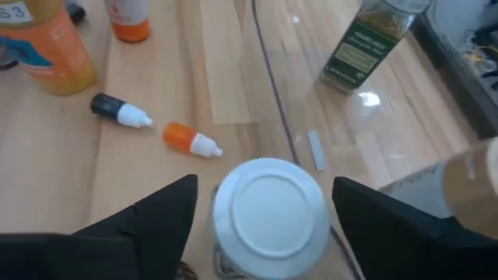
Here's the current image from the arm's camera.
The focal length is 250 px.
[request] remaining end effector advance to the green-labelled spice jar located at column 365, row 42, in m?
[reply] ~0.137m.
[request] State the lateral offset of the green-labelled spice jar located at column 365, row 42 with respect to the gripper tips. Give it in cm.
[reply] 9.2cm right.
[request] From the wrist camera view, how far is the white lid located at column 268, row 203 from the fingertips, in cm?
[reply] ~1.6cm.
